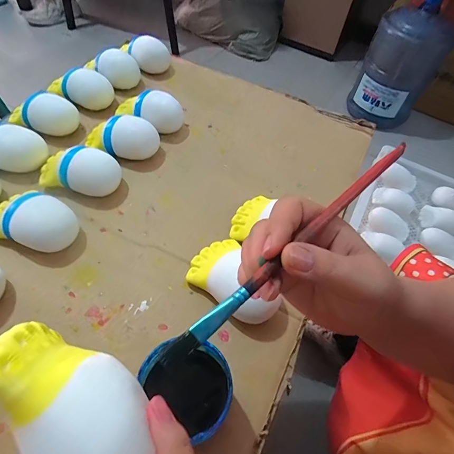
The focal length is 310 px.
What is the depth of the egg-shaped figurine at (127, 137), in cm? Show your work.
Edge pixels: (91, 131), (159, 146)
Actual span parallel to the image plane ≈ 11.3 cm
Apparent span = √((159 − 91)² + (146 − 131)²) = 70 px
Distance from the camera = focal length × actual span ÷ apparent span = 310 × 11.3 ÷ 70 = 50.0 cm
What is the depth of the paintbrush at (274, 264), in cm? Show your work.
Edge pixels: (161, 364), (405, 147)
Actual span parallel to the image plane ≈ 18.7 cm
Apparent span = √((405 − 161)² + (364 − 147)²) = 327 px
Distance from the camera = focal length × actual span ÷ apparent span = 310 × 18.7 ÷ 327 = 17.7 cm
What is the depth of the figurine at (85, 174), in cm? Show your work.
Edge pixels: (43, 165), (121, 180)
Actual span parallel to the image plane ≈ 11.9 cm
Apparent span = √((121 − 43)² + (180 − 165)²) = 79 px
Distance from the camera = focal length × actual span ÷ apparent span = 310 × 11.9 ÷ 79 = 46.7 cm
